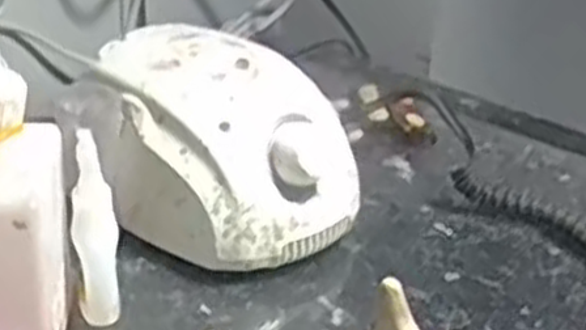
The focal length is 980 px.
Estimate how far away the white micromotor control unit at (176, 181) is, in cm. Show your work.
Edges: (101, 159), (355, 159)
Real size ≈ 12.9 cm
Size in pixels = 355 - 101 = 254 px
Distance = focal length × real size / size in pixels = 980 × 12.9 / 254 = 49.8 cm
